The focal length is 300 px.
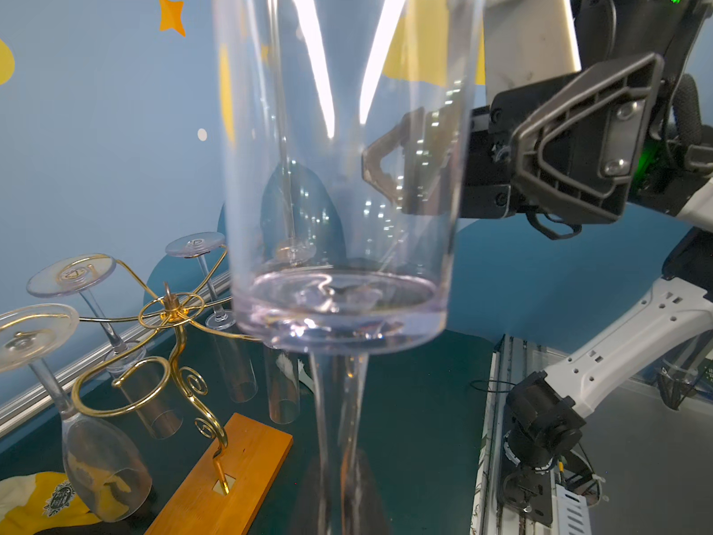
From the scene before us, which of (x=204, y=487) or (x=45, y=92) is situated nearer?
(x=204, y=487)

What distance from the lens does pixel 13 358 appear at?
0.591 ft

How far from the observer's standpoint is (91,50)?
0.483m

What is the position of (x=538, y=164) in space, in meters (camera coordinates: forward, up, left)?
(0.141, 0.040, -0.077)

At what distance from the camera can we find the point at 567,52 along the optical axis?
0.173 metres

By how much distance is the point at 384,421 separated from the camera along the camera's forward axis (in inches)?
21.32

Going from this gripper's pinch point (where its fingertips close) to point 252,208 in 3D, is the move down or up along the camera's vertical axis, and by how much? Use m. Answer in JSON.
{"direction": "up", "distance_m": 0.074}

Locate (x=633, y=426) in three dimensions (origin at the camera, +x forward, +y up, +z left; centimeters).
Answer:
(58.2, -27.9, -51.8)

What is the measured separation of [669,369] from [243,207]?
870 millimetres

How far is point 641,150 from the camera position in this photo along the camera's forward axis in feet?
0.462

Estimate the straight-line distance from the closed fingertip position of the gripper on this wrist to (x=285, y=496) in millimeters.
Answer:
433

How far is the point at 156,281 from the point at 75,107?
1.054 ft

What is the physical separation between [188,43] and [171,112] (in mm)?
134

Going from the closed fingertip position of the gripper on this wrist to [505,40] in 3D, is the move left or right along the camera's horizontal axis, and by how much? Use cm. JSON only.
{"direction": "right", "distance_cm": 8.9}

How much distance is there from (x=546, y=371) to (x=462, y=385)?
20.4 cm

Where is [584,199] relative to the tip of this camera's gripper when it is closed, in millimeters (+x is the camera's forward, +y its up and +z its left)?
(61, 88, -111)

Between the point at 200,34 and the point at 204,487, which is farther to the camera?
the point at 200,34

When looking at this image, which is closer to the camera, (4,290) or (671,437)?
(4,290)

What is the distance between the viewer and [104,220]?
1.737 feet

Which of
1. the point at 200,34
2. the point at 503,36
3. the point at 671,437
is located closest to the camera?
the point at 503,36

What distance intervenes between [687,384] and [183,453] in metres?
0.943

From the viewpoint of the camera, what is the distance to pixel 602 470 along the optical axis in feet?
1.652

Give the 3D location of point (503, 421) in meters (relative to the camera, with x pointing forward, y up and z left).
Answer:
(0.561, -0.269, -0.272)

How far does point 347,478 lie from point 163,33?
0.783 m

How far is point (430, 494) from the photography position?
1.455 ft

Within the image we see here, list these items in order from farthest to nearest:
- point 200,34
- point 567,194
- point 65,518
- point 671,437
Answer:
point 200,34 → point 671,437 → point 65,518 → point 567,194

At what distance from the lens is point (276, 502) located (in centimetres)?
40.9
